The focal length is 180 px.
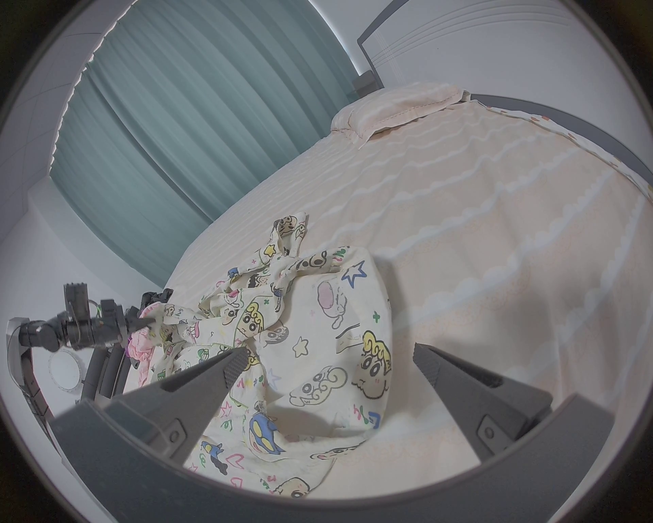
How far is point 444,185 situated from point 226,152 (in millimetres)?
1542

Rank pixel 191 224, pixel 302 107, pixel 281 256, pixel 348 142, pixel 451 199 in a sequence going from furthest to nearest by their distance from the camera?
1. pixel 191 224
2. pixel 302 107
3. pixel 348 142
4. pixel 281 256
5. pixel 451 199

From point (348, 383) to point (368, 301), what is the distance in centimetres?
6.4

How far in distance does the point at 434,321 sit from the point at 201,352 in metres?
0.332

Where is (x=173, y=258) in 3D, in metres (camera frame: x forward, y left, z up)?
(1.720, 1.848, 0.040)

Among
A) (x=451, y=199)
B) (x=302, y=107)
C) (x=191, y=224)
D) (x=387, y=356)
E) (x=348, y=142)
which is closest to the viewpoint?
(x=387, y=356)

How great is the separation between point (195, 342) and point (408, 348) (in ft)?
1.158

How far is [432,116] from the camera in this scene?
381 millimetres

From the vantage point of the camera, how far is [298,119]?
1093 mm

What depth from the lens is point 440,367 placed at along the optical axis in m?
0.065

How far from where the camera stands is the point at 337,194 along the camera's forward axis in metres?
0.342

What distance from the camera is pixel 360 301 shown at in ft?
0.453

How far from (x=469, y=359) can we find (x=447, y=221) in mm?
139

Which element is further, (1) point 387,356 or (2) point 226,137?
(2) point 226,137

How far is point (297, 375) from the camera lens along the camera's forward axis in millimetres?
151

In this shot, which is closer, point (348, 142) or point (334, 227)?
point (334, 227)

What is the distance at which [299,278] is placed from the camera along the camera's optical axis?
201 millimetres

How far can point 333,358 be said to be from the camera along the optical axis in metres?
0.141

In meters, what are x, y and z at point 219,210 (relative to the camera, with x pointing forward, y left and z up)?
(1.459, 0.997, 0.478)

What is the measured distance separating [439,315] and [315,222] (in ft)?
0.824

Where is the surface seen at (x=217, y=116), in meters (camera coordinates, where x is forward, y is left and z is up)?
(0.946, 0.809, 1.085)

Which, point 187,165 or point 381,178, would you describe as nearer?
point 381,178

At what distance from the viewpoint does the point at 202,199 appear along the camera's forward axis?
4.423 ft
